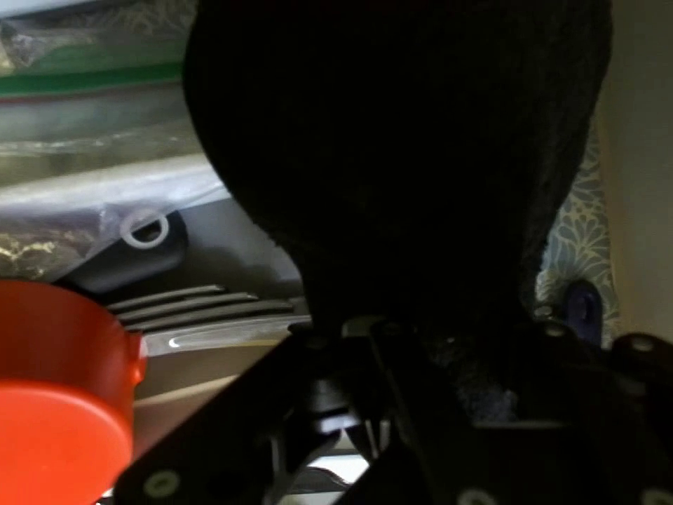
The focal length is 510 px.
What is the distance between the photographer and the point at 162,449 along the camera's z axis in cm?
8.8

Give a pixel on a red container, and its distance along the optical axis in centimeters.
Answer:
(13, 420), 15.9 centimeters

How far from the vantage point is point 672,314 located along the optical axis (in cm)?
22.4

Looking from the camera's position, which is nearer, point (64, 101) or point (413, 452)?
point (413, 452)

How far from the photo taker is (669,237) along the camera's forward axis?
8.47 inches

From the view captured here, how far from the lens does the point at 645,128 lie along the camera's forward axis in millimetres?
208

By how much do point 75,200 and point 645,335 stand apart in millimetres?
179

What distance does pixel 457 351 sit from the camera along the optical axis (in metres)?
0.136

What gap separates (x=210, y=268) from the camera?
21.3cm

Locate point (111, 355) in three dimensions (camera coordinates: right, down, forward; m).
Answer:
(-0.079, 0.036, 0.182)

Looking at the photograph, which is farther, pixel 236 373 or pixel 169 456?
pixel 236 373

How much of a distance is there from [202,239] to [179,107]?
0.172ft

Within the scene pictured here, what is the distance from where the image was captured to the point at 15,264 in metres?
0.183

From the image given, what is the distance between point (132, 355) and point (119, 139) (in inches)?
3.16

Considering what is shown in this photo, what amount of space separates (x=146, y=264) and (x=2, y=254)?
47 millimetres

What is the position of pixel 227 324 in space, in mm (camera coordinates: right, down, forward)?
(-44, 29, 210)

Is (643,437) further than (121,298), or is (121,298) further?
(121,298)

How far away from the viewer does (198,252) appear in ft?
0.693
